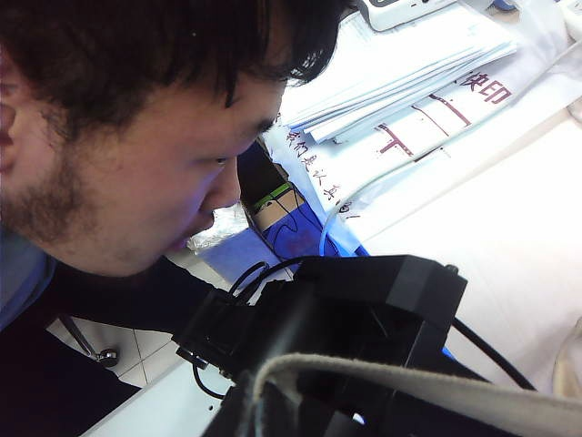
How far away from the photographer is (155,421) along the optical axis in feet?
1.775

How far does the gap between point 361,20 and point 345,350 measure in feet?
2.183

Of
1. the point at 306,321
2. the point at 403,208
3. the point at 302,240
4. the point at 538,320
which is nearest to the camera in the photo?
the point at 306,321

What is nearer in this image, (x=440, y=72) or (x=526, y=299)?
(x=526, y=299)

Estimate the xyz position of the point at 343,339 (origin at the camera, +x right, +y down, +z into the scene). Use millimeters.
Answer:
(22, 57, 194)

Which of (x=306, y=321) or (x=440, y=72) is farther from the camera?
(x=440, y=72)

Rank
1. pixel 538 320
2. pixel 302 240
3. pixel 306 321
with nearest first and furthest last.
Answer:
pixel 306 321 < pixel 538 320 < pixel 302 240

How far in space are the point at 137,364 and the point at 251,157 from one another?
2.824 feet

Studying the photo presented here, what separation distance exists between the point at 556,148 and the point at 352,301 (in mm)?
516

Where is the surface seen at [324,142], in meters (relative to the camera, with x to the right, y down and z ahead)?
(0.045, -0.119, 0.660)

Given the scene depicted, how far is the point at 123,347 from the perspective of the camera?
1561mm

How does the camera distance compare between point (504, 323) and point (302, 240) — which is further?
point (302, 240)

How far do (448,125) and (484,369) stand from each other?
1.093 feet

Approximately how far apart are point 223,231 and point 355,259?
112.7 centimetres

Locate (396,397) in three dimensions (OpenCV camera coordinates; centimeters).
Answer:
(3.3, 5.9, 13.6)

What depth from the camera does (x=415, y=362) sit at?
0.142 metres

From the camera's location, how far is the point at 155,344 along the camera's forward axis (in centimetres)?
152.5

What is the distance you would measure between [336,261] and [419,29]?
0.577m

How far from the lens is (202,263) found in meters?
1.606

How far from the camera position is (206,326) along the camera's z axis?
0.327 meters

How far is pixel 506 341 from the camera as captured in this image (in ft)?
1.483

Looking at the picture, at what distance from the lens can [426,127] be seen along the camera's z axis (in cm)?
61.0

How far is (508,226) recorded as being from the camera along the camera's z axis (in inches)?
20.47
